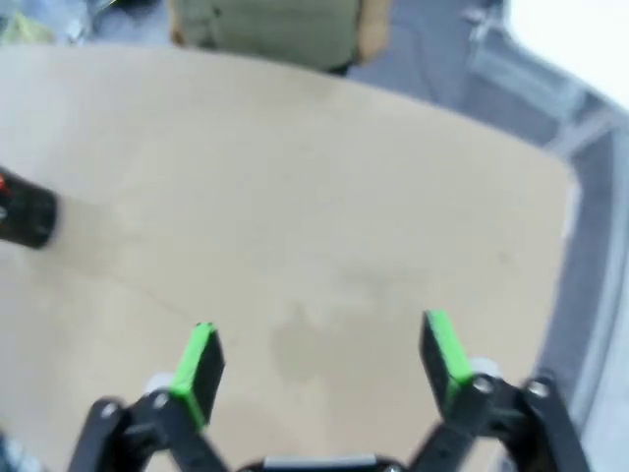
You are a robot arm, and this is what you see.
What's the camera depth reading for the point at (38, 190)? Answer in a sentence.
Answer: From the lens, the point at (38, 190) is about 13.1 in away.
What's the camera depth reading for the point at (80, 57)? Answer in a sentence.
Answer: From the lens, the point at (80, 57) is about 16.1 in away.
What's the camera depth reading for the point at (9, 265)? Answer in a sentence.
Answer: From the lens, the point at (9, 265) is about 14.0 in away.
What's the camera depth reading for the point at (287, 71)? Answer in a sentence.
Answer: From the lens, the point at (287, 71) is about 14.9 in away.
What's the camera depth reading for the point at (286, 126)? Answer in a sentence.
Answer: From the lens, the point at (286, 126) is about 14.4 in away.
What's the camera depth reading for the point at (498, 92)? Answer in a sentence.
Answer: From the lens, the point at (498, 92) is about 51.5 in away.
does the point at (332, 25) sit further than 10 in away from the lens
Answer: Yes
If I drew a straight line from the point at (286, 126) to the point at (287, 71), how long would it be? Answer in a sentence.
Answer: The real-world distance between the point at (286, 126) and the point at (287, 71) is approximately 3.0 in.
